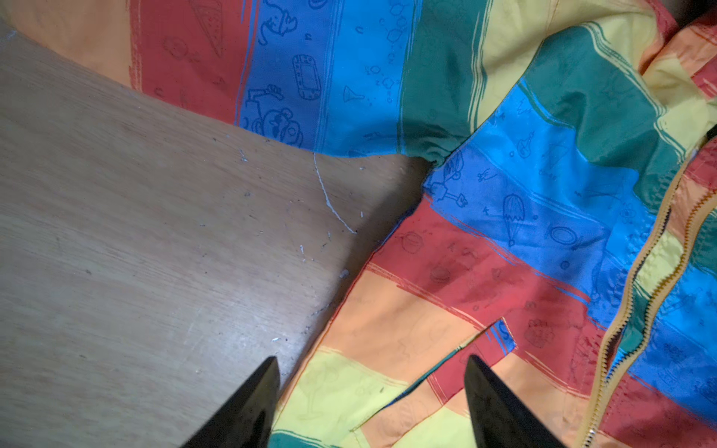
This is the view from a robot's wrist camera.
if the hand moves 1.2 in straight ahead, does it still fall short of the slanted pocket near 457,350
Yes
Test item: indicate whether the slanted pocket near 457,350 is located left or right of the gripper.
Right
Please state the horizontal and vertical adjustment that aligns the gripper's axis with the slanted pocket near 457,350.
Right: 2.8 in, down: 3.0 in
